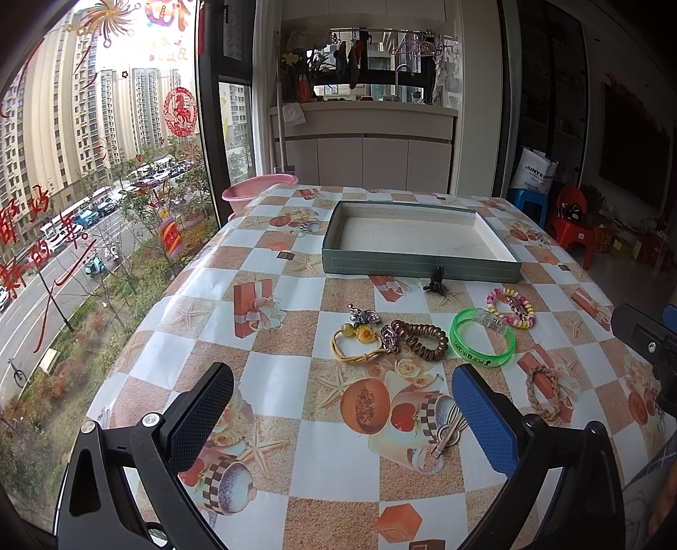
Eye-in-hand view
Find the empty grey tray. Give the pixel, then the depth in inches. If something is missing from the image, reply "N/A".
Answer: x=419, y=268, 13 inches
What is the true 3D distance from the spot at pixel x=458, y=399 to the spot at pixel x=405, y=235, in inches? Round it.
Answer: ~15 inches
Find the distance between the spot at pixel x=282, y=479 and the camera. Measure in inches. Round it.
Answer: ~6 inches
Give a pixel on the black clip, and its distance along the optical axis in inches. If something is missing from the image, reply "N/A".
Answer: x=435, y=282, 12 inches
